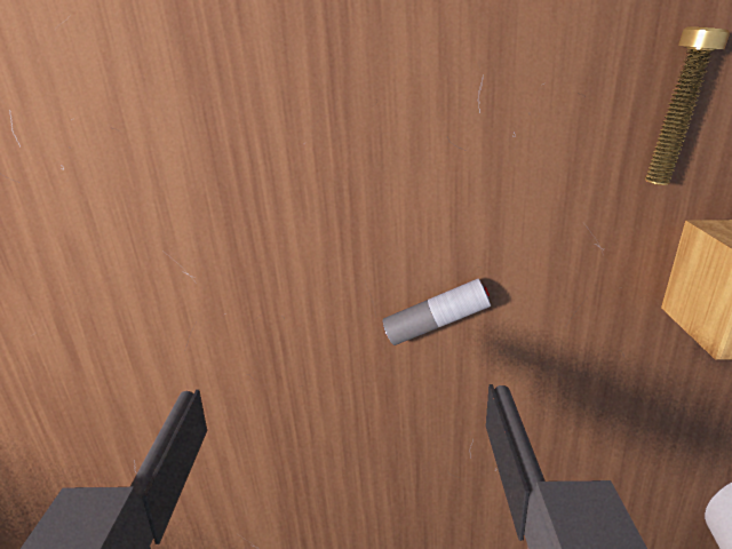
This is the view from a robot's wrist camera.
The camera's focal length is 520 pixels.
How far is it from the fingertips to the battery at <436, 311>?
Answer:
The gap between the jaw tips and the battery at <436, 311> is about 0.110 metres.
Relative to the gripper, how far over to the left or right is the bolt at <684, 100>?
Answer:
Relative to the jaws, the side-to-side position of the bolt at <684, 100> is 0.129 metres to the right.
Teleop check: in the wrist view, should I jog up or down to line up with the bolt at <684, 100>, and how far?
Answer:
According to the wrist camera, the bolt at <684, 100> sits relative to the claw's center line at 0.069 metres up.
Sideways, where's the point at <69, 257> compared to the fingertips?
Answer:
Measured left/right from the fingertips, the point at <69, 257> sits 0.133 metres to the left.
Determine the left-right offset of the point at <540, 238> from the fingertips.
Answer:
Centering the tool tip on the point at <540, 238> calls for a sideways translation of 0.085 metres to the right.
